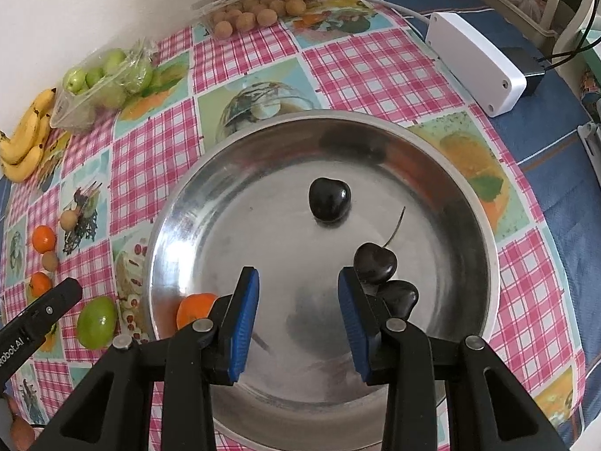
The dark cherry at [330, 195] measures 2.8 cm across.
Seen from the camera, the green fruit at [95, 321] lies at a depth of 17.1 cm.
